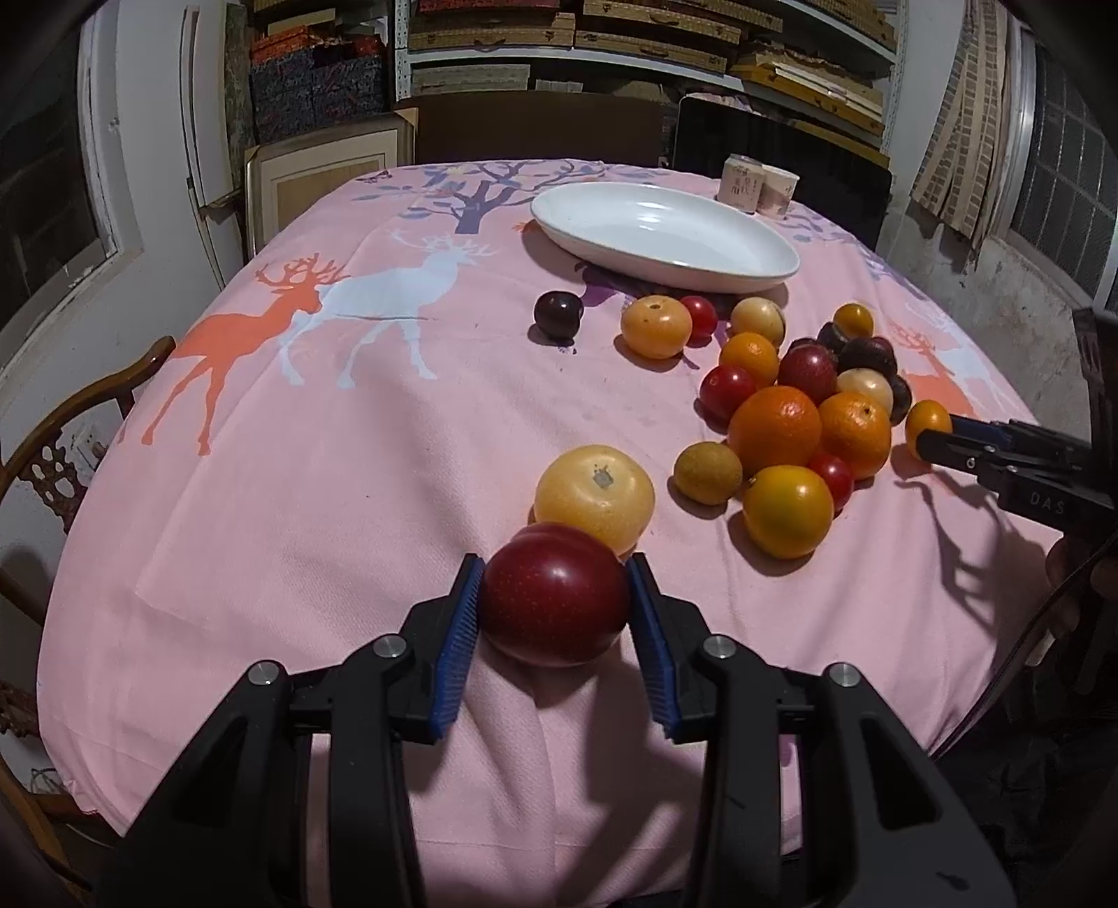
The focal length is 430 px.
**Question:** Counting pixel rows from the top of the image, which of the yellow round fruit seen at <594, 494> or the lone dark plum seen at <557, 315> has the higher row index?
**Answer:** The yellow round fruit

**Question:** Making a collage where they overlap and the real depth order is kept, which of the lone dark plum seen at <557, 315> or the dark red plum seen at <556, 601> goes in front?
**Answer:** The dark red plum

